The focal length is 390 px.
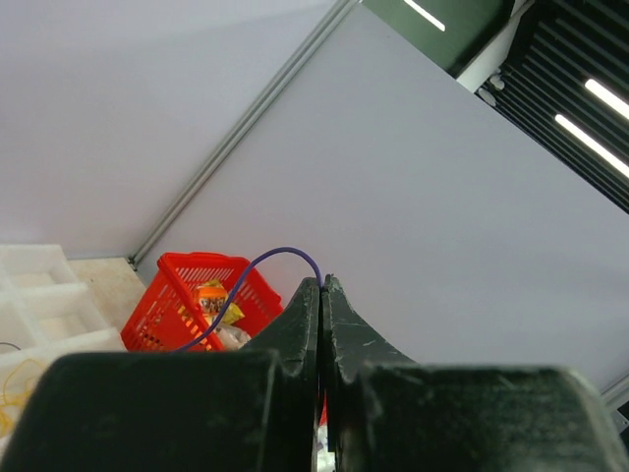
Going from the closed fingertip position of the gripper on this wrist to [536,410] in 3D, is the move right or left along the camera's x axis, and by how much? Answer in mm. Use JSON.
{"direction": "right", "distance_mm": 17}

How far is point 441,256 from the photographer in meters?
0.890

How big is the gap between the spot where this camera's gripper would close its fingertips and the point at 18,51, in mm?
645

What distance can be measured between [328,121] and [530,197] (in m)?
0.503

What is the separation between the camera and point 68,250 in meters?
0.912

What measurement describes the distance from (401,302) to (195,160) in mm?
645

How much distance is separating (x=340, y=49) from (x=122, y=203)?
2.165 ft

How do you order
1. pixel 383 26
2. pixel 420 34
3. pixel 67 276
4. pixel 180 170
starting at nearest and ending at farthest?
pixel 67 276, pixel 383 26, pixel 180 170, pixel 420 34

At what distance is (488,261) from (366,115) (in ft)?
1.475

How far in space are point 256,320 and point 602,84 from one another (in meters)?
2.944

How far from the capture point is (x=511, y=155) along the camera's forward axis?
33.18 inches

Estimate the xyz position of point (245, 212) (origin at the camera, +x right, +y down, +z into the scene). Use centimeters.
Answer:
(-20.3, -6.5, 104.9)

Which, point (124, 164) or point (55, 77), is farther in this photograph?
point (124, 164)

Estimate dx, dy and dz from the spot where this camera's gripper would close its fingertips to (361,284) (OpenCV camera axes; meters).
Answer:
(0.102, 0.099, 0.801)

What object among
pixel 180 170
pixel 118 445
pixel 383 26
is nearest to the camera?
pixel 118 445

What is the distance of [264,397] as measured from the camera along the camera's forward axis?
3.8cm

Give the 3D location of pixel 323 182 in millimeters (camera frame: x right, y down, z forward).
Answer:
(11, -138, 979)

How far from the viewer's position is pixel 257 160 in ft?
3.398

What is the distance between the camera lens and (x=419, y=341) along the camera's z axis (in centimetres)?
90.4

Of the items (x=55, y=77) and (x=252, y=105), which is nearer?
(x=55, y=77)

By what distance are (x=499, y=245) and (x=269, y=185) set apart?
22.97 inches

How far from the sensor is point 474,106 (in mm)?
868

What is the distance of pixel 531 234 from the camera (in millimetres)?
833

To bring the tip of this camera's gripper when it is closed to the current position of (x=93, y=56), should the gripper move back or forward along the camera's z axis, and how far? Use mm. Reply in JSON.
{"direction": "forward", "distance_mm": 470}

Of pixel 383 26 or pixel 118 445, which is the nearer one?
pixel 118 445

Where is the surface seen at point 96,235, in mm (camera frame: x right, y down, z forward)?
(-558, -3, 953)

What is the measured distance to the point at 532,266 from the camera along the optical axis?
832 mm
